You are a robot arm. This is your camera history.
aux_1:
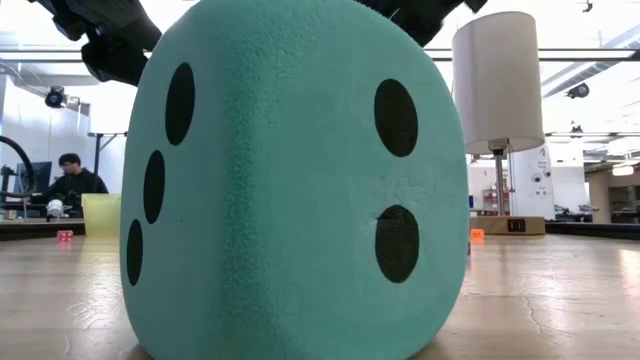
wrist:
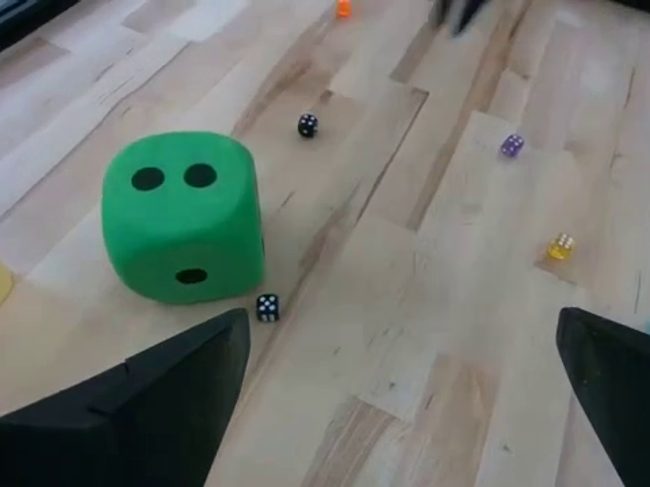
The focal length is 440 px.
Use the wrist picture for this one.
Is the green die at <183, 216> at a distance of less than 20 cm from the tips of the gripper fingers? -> yes
